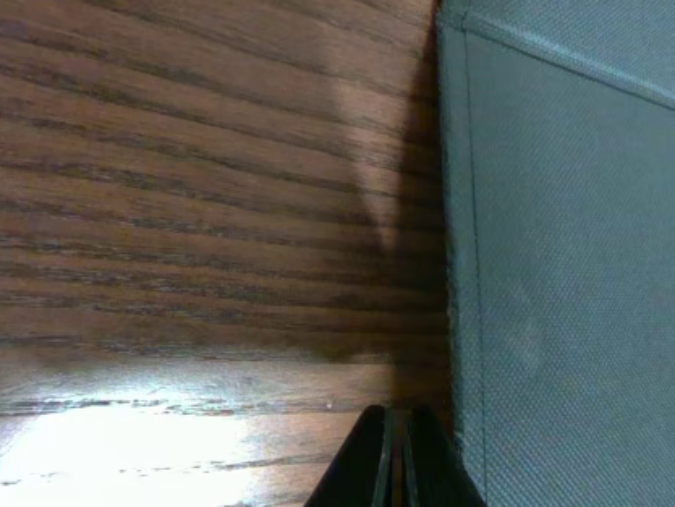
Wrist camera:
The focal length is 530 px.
[request] i need the depth for the lid @ column 651, row 263
(Unit: cm) Answer in JSON.
[reply] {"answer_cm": 11.8}
[request] Which lies at a shorter distance from the camera: pixel column 251, row 167 or pixel column 624, row 250? Answer in JSON.
[reply] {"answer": "pixel column 251, row 167"}
[request] Which of these is closer to the viewer: pixel column 136, row 196 or pixel column 365, row 498? Answer in JSON.
[reply] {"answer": "pixel column 365, row 498"}
